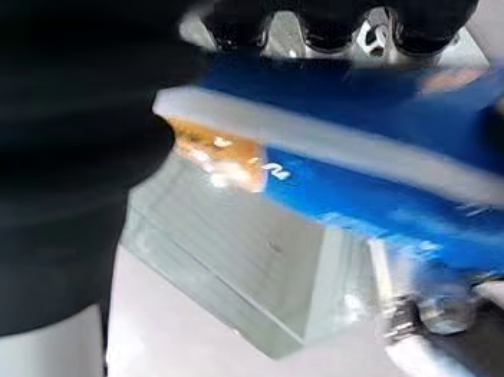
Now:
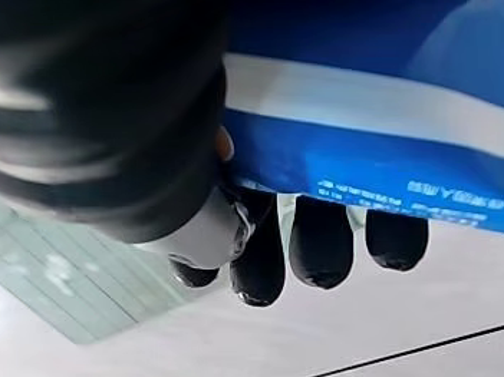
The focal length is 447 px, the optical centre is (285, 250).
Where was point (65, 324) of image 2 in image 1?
[261, 346]
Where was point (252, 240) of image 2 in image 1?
moved
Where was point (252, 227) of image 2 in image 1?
moved
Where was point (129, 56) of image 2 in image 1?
on the gripper
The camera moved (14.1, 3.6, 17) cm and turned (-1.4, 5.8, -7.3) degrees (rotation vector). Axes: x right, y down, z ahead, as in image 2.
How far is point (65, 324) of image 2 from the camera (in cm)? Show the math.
Same point in image 1: (261, 346)
Lens distortion: small
Corrected for the turn = (261, 346) rotated by (1.4, -5.8, 7.3) degrees = (204, 329)
Shift in x = 204 − 65 = 139 px
Pixels from centre = 204 − 285 = -81 px
Depth = (focal length × move right − pixels from centre × move ahead) / shift = (447 × 14.1 − (-81) × 17) / 139 = (6302.7 − (-1377)) / 139 = 7679.7 / 139 = 55.2 cm
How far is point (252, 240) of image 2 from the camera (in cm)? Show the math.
Same point in image 1: it moved, so can't triangulate
Depth by eye ≈ 13.3 cm
